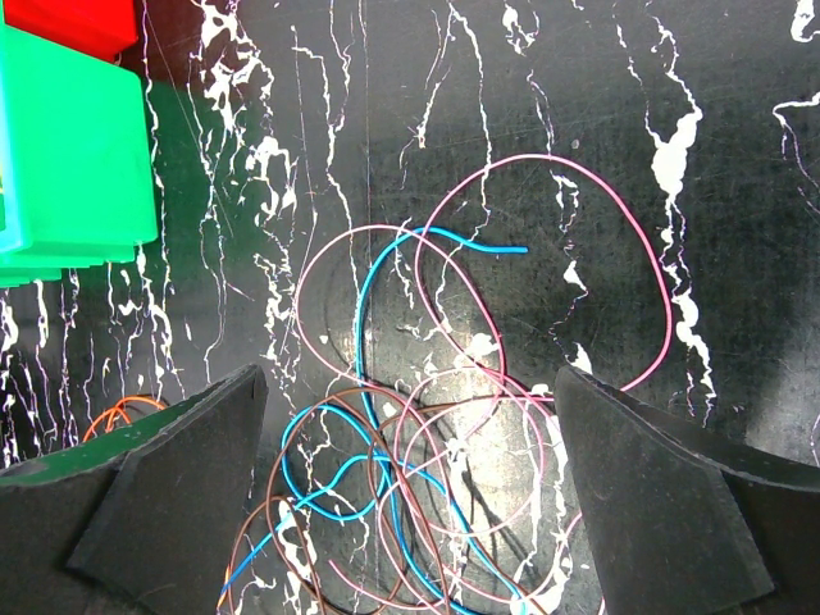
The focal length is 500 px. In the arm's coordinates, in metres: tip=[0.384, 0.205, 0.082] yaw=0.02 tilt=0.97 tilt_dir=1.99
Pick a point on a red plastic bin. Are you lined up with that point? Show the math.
Red plastic bin: at (98, 28)
Where the gripper would land if it went straight down: (491, 358)
Offset right in the picture ≈ -0.221 m
Offset up in the picture ≈ 0.182 m
Picture right, in the arm's axes = (cos(yaw), sin(yaw)) = (cos(0.02), sin(0.02)) = (1.000, 0.020)
Picture up, in the arm's axes = (-sin(yaw), cos(yaw)) = (-0.020, 1.000)
Move = offset right × picture right + offset up × picture up = -0.221 × (1.000, 0.020) + 0.182 × (-0.020, 1.000) = (-0.225, 0.178) m
New position = tip + move = (0.384, 0.205) + (-0.225, 0.178) = (0.159, 0.383) m
Distance to move = √((-0.225)² + 0.178²) = 0.287 m
Lined up (within 0.02 m)? 0.287 ≥ 0.02, so no
